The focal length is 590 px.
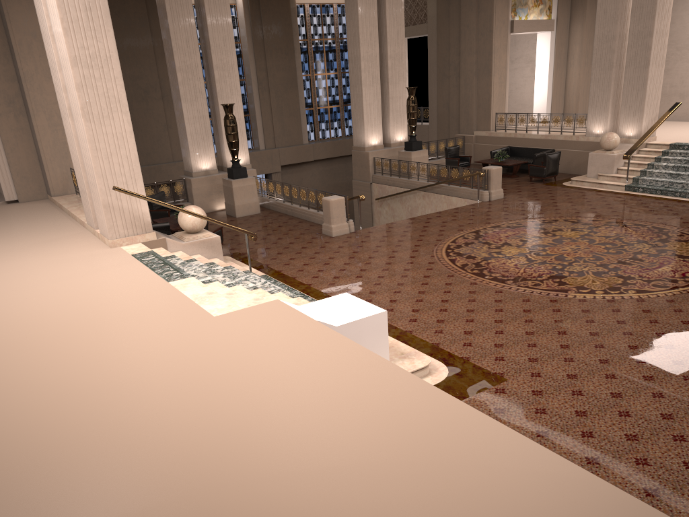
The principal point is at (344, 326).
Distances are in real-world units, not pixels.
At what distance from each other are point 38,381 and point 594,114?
55.6ft

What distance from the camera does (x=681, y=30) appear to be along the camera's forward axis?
19.9 m

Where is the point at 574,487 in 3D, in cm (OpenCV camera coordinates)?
(132, 92, 340)

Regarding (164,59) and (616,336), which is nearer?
(616,336)

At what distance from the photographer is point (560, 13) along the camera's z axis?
21.9 m

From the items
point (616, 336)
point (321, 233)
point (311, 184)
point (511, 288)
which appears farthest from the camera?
point (311, 184)

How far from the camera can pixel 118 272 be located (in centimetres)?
810

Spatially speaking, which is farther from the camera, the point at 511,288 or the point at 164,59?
the point at 164,59

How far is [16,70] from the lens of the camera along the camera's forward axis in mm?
13198

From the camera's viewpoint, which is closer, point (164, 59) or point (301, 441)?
point (301, 441)

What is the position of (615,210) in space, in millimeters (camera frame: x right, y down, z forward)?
(6162, -2643, 13487)

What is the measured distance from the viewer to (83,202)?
415 inches

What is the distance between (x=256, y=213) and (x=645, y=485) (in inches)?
504

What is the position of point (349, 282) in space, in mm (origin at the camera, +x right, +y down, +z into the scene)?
(86, -751, 10081)

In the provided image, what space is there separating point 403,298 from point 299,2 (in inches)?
772

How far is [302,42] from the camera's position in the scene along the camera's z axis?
2452cm

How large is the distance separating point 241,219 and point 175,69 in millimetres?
4198

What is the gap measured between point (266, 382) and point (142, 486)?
143 cm

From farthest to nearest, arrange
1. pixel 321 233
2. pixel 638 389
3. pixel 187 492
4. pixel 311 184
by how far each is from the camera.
1. pixel 311 184
2. pixel 321 233
3. pixel 638 389
4. pixel 187 492

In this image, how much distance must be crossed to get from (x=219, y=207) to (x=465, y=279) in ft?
30.0

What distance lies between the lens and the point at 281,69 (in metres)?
23.7

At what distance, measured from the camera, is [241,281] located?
28.3ft

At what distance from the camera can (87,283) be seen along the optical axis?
7.74 metres
